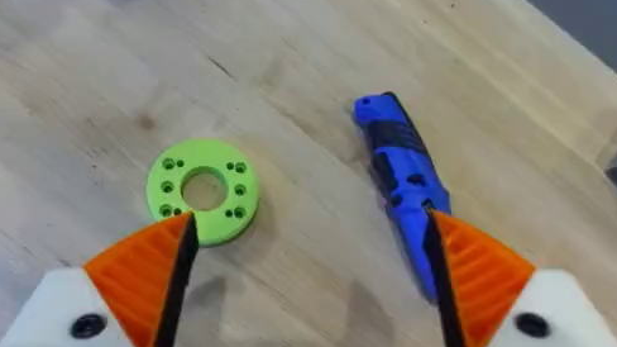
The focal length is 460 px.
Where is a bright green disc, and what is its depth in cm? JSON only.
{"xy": [205, 191], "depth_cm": 39.3}
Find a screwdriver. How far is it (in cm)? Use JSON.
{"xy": [402, 176], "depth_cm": 40.6}
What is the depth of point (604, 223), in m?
0.492
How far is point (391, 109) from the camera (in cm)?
42.1
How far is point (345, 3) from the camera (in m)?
0.484
